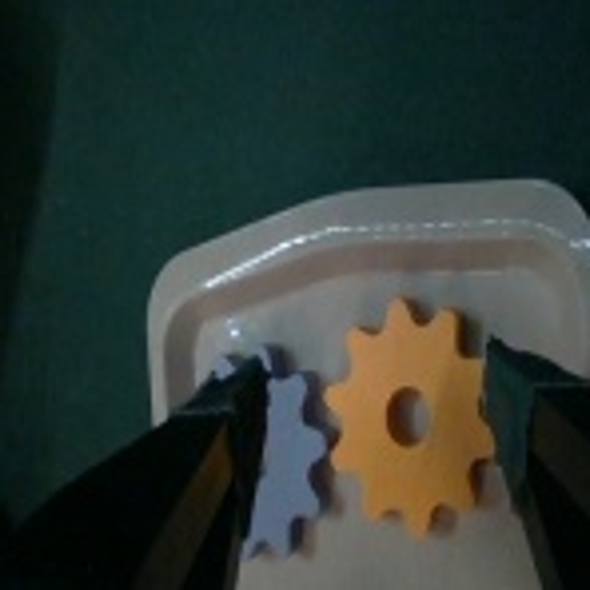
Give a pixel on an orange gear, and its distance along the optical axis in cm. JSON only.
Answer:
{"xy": [424, 420], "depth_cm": 19.2}

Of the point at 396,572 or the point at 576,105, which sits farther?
the point at 396,572

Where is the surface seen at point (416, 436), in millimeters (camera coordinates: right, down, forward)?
(38, 33, 193)

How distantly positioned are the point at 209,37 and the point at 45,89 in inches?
3.19

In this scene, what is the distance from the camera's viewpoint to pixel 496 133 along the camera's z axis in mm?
183

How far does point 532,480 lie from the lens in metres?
0.119

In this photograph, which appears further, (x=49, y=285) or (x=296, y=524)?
(x=49, y=285)

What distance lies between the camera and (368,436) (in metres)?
0.194

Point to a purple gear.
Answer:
(265,456)

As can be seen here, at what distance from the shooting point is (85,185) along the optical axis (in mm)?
256

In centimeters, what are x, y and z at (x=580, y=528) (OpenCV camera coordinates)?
(5.3, 3.3, 11.2)

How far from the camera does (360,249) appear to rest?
0.195 meters

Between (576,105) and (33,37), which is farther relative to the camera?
(33,37)

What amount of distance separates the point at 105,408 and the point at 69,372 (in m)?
0.021

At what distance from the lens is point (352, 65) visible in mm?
205

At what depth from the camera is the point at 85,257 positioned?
25.6 centimetres

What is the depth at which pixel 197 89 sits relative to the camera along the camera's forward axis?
0.232 meters

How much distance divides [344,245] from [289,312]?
0.029 m

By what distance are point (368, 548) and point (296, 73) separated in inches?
4.75
